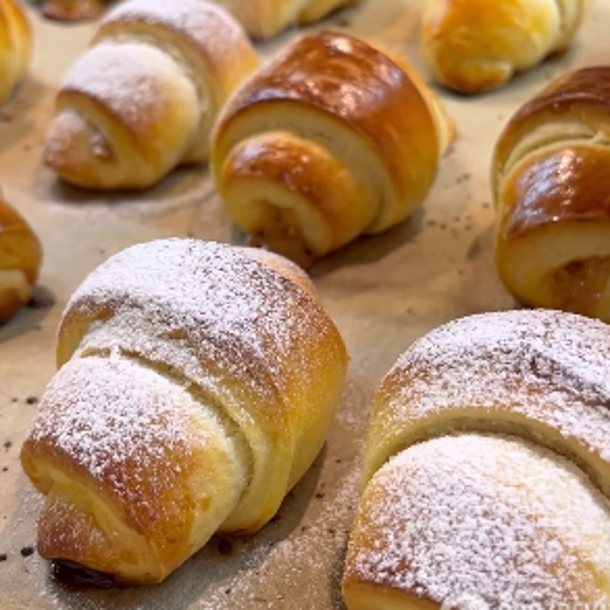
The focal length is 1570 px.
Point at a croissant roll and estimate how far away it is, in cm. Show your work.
Position in the image: (180, 407)
Opposite edges: (71, 569), (284, 261)
Apparent size = sqrt((284 - 71)**2 + (569 - 261)**2) = 374 px
Physical size ~ 7.5 cm
Distance = focal length * physical size / apparent size = 1570 * 7.5 / 374 = 31.5 cm
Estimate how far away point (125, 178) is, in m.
0.44
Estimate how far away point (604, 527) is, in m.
0.28
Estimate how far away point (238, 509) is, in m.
0.32
